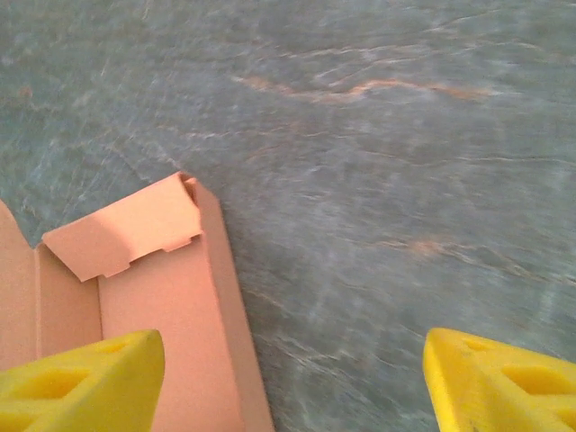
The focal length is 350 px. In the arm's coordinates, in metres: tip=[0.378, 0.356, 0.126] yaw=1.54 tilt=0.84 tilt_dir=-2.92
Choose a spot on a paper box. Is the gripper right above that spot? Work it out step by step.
Paper box: at (145, 263)
Going straight down, the gripper lands at: (345, 344)
Error right in the image ~ -0.131 m
Error up in the image ~ 0.051 m
Image right, in the arm's axes = (cos(yaw), sin(yaw)) = (cos(1.54), sin(1.54)) = (0.031, 1.000)
Image up, in the arm's axes = (-sin(yaw), cos(yaw)) = (-1.000, 0.031)
Move = error right * image right + error up * image up = -0.131 * (0.031, 1.000) + 0.051 * (-1.000, 0.031) = (-0.055, -0.129) m
Target = tip + move = (0.378, 0.356) + (-0.055, -0.129) = (0.323, 0.227) m
Length of the move = sqrt((-0.055)**2 + (-0.129)**2) = 0.140 m
Lined up (within 0.02 m)? 0.140 >= 0.02, so no
